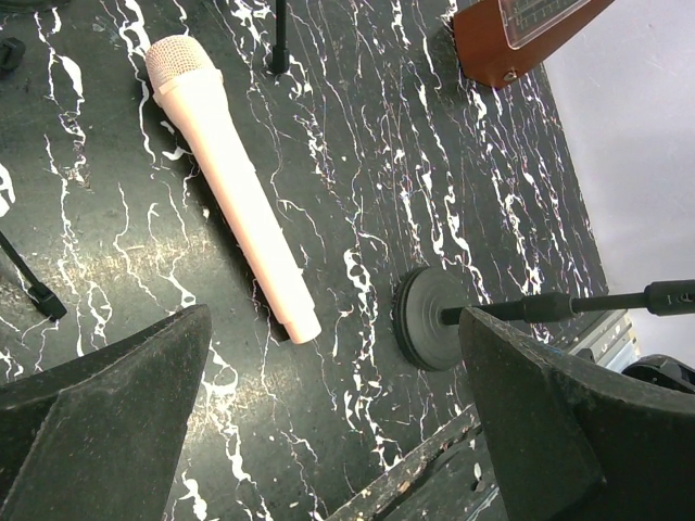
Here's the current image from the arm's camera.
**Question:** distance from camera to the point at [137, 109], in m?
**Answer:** 0.299 m

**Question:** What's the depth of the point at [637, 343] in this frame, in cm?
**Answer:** 79.0 cm

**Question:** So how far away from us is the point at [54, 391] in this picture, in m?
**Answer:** 0.073 m

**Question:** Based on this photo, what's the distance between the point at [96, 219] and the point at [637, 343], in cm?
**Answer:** 90.3 cm

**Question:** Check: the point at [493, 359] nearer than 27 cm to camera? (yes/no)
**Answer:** yes

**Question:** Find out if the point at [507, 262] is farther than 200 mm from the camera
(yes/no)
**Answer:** yes

